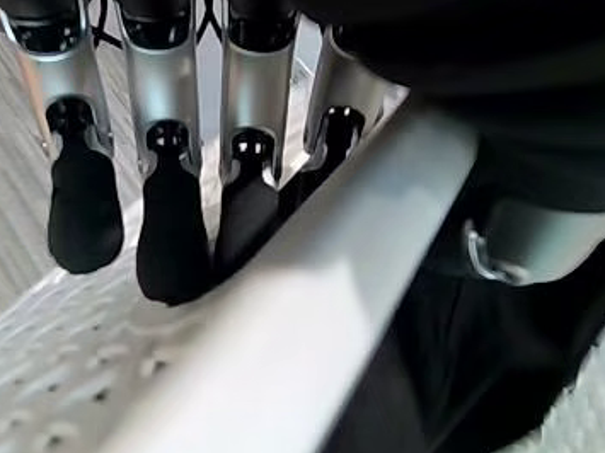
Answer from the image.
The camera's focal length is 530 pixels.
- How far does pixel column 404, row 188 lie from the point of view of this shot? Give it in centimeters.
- Estimated at 7.5 cm.
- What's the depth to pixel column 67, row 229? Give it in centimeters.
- Roughly 9.8 cm.
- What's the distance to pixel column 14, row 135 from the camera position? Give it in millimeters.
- Maybe 1475 mm.
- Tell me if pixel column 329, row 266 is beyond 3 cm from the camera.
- Yes
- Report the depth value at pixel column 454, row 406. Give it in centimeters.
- 20.4 cm, roughly.
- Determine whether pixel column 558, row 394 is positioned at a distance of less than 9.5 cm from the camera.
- No
